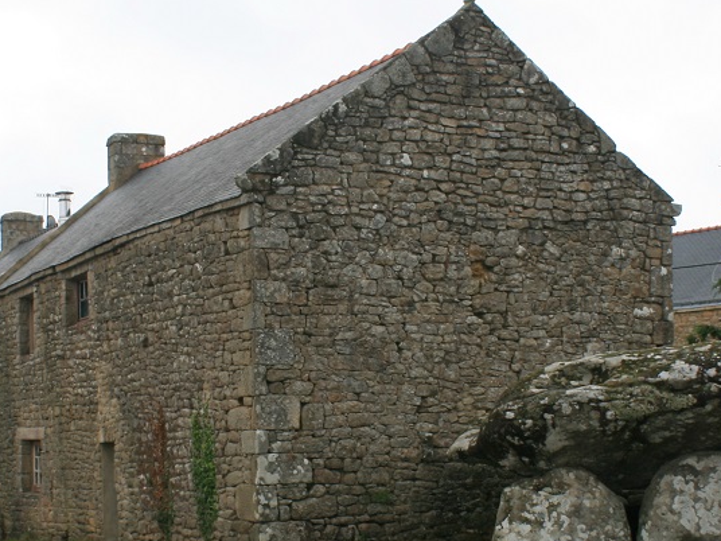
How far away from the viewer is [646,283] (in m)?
15.7

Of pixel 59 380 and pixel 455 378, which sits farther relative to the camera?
pixel 59 380

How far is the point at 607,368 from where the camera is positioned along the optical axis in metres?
11.3

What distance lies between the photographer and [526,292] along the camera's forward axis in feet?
48.5

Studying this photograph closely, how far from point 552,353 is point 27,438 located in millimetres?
9321

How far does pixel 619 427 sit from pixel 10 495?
1333cm

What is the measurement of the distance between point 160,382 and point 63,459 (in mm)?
4123

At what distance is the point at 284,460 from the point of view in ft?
42.9

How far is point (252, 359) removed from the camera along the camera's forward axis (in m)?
13.2

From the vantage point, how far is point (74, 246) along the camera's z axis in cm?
1973

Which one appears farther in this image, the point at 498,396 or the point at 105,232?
the point at 105,232

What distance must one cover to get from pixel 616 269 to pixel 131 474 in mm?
6615

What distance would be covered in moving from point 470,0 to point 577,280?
11.7 ft

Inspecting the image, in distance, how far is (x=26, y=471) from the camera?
799 inches

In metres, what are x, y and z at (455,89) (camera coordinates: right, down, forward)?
(1.10, -2.10, 14.70)

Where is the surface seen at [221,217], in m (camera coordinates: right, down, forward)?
(-1.53, -0.58, 13.91)

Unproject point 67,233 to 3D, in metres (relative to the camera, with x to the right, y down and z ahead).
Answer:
(-5.25, -0.66, 22.66)

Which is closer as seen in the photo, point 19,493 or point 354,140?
point 354,140

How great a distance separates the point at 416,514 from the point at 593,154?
16.4 feet

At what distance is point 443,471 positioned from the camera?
552 inches

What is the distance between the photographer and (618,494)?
439 inches
